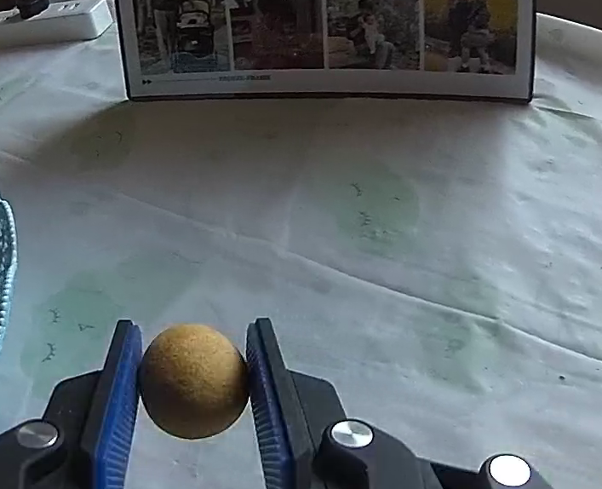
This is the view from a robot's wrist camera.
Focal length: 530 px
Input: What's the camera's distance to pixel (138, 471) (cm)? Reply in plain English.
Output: Along the camera's viewing axis, pixel (138, 471) is 18.1 centimetres out.
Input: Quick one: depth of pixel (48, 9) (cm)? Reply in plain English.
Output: The depth of pixel (48, 9) is 45.9 centimetres.
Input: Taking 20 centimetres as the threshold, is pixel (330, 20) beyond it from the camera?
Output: yes
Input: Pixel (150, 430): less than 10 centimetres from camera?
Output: no
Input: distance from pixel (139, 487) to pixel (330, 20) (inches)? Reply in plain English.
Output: The segment joining pixel (139, 487) and pixel (330, 20) has a length of 11.6 inches.
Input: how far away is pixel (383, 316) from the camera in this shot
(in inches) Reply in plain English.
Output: The depth of pixel (383, 316) is 9.0 inches.
